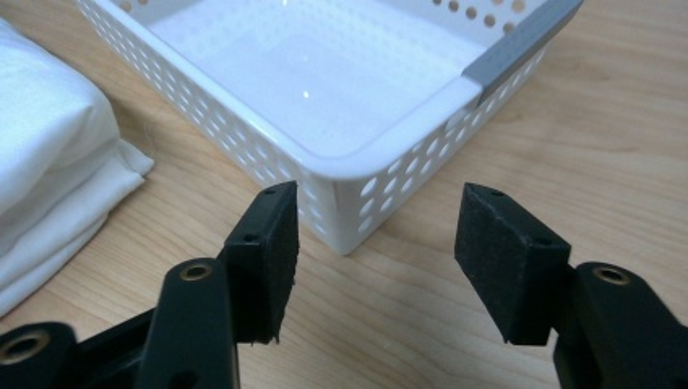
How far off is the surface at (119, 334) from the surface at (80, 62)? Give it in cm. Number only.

30.0

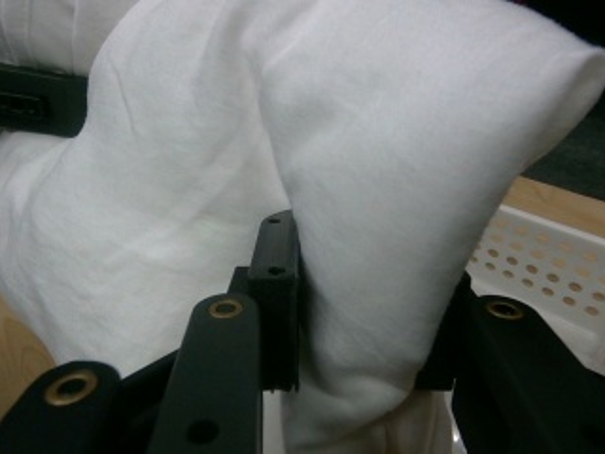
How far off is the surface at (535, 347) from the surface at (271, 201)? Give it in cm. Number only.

6.6

